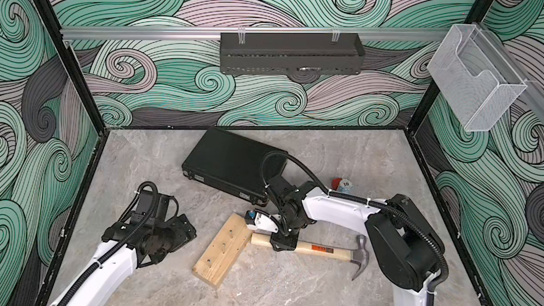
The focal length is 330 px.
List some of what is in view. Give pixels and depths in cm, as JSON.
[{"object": "black hard case", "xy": [226, 160], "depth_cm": 129.6}]
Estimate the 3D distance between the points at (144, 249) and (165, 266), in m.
0.33
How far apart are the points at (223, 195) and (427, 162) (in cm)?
75.5
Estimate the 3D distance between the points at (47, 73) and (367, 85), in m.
1.02
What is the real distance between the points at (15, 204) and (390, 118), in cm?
125.1
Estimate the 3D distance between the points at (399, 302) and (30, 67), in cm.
102.4
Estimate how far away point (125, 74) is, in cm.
110.4
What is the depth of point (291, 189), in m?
0.79
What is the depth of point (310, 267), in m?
0.90
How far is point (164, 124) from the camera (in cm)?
126.2
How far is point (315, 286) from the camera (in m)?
0.86
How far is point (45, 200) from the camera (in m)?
0.94
